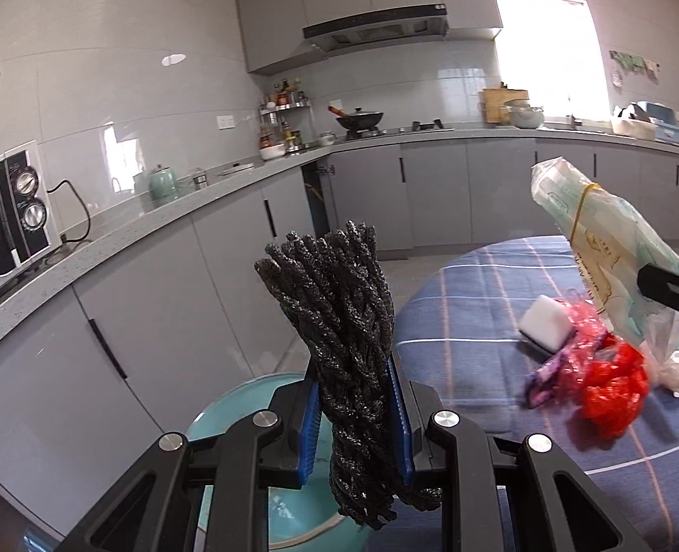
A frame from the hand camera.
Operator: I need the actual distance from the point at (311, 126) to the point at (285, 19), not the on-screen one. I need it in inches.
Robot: It comes to 35.6 in.
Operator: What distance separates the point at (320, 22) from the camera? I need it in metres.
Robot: Its depth is about 1.576 m.
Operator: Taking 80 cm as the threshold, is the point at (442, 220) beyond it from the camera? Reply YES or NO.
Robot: YES
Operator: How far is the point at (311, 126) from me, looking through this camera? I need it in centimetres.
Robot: It's roughly 224.8 cm from the lens.
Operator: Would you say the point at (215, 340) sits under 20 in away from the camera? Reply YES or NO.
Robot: NO
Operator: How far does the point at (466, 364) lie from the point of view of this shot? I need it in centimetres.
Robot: The point at (466, 364) sits about 29.5 cm away.
